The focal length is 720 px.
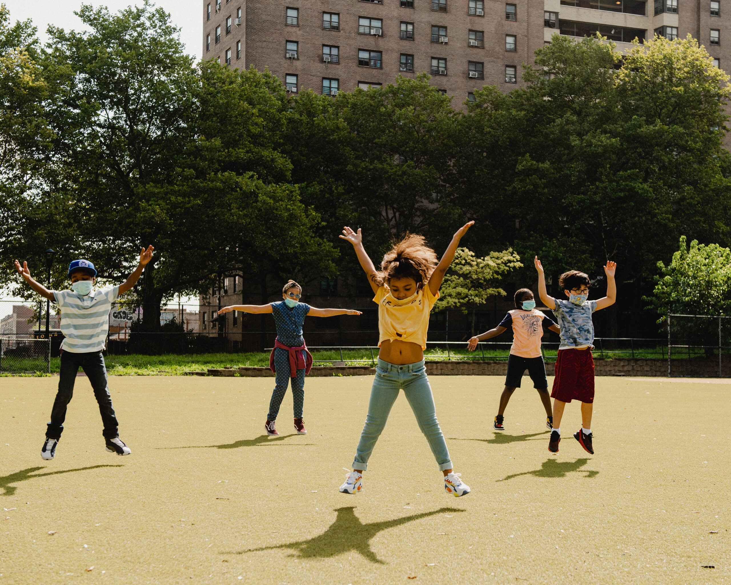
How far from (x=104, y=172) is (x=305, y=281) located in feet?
48.6

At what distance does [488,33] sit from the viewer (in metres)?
60.7

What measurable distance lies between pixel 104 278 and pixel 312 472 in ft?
112

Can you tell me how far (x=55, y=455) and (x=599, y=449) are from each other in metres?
5.84

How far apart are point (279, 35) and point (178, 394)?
45.7 m

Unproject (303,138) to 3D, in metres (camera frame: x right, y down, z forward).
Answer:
(-3.71, -9.16, 42.69)

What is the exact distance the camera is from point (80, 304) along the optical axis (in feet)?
23.0

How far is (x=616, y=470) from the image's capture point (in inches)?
265

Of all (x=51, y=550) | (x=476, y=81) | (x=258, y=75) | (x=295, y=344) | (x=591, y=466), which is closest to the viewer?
(x=51, y=550)

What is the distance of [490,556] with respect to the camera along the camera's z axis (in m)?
4.06

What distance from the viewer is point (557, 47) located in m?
44.0

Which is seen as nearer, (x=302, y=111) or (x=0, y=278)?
(x=0, y=278)

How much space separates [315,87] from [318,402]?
151 feet

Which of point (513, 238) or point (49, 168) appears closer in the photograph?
point (49, 168)

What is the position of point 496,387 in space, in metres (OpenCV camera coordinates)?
(3.49, 2.53, 19.02)

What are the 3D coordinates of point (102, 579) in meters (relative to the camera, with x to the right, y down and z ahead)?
(-1.35, 1.47, 3.67)

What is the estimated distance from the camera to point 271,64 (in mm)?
55312

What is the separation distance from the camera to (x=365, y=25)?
58062 millimetres

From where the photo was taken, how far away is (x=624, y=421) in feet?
36.0

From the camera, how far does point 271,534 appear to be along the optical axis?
450 cm

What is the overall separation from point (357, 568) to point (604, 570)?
1.33 metres

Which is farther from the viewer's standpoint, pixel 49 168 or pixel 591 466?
pixel 49 168

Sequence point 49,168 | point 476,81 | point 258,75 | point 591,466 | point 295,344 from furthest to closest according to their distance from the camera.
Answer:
point 476,81 → point 258,75 → point 49,168 → point 295,344 → point 591,466
